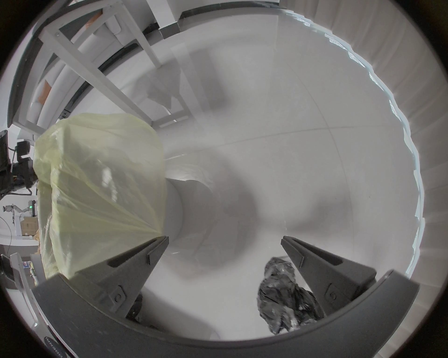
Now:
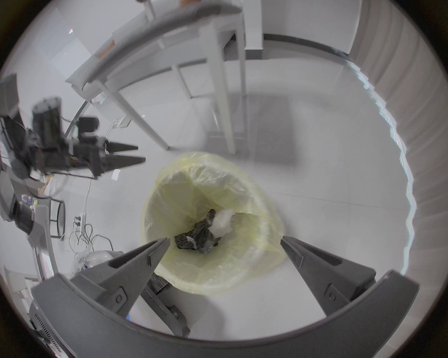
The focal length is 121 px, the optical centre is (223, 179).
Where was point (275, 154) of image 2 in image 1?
[198, 104]
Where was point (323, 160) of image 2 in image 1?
[266, 87]
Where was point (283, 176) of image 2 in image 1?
[213, 124]
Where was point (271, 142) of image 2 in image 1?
[191, 93]
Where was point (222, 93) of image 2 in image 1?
[78, 63]
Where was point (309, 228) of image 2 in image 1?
[278, 180]
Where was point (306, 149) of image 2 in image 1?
[239, 83]
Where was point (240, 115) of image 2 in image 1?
[156, 86]
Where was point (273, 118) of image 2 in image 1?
[191, 71]
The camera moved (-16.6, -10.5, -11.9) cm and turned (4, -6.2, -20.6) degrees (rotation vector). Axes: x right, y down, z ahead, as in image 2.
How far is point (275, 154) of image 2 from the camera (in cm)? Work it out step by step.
Match in image 1: (198, 104)
Lens distortion: too large to triangulate
Depth: about 45.0 cm
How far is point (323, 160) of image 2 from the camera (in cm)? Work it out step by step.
Match in image 1: (266, 87)
Lens distortion: too large to triangulate
Depth: about 40.8 cm
